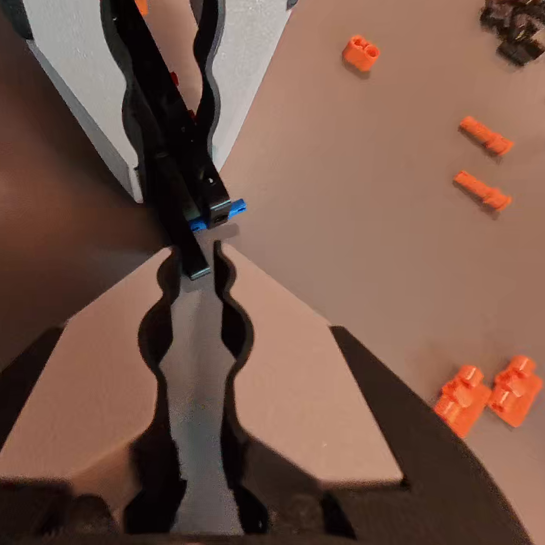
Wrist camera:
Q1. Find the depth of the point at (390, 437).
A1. 2.9 inches

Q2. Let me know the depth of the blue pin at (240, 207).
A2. 6.1 inches

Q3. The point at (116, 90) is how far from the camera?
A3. 4.5 inches

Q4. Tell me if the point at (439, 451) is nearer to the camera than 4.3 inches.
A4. yes

